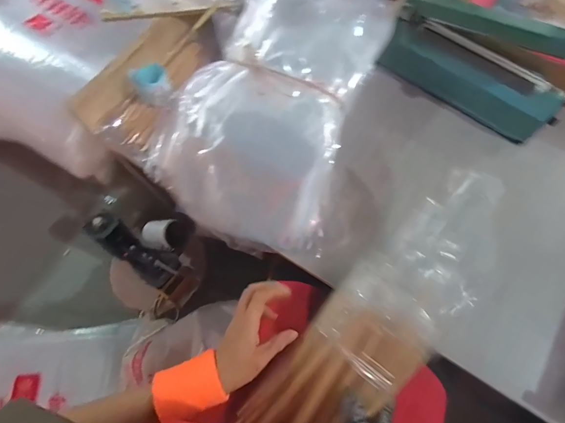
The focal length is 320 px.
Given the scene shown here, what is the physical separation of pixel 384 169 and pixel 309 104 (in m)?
0.164

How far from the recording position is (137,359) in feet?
2.247

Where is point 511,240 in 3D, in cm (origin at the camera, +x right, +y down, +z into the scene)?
(32.9, 4.1, 44.8)

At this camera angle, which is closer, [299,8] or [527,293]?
[527,293]

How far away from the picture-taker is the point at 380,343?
36.2 centimetres

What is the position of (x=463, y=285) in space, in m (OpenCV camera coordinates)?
(0.223, 0.090, 0.388)

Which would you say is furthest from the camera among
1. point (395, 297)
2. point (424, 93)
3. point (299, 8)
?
point (424, 93)

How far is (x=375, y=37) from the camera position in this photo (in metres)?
0.502

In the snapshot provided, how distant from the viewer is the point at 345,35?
0.493 m

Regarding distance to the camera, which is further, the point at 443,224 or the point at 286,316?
the point at 286,316

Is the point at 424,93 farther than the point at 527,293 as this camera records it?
Yes

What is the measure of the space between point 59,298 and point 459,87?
44.56 inches

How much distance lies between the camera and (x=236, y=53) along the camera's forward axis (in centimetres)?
51.0

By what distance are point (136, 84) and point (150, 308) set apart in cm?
56.9

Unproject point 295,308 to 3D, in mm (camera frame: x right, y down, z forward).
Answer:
(21, 146, 493)

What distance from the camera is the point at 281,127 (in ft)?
1.526

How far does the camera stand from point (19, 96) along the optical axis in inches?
28.44

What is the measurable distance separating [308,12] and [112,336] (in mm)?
911

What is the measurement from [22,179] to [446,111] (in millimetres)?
1244

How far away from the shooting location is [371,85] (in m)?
0.568

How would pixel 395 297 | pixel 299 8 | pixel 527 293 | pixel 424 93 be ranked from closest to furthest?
pixel 395 297
pixel 527 293
pixel 299 8
pixel 424 93

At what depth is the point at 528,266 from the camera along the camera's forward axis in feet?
1.423

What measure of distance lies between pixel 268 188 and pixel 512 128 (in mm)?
408
